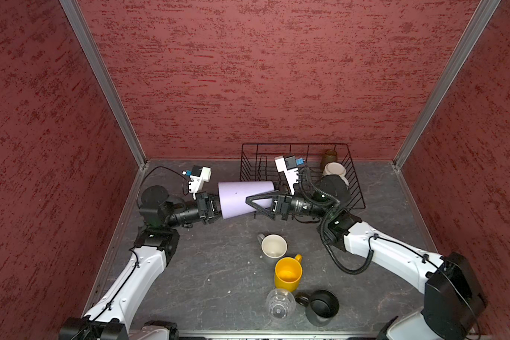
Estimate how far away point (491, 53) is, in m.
0.794
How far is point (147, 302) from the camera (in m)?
0.839
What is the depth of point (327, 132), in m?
1.154
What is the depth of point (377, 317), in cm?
81.9
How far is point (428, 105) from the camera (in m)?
1.029
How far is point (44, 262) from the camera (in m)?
0.707
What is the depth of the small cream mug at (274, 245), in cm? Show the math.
Endpoints: (260, 245), (287, 245)
Actual size ≈ 9.1 cm
Size in the image = 287 - 260 = 27 px
Focal length ≈ 270 px
Depth = focal length · actual size / size in the image = 270 · 9.1 / 27 = 91.0 cm
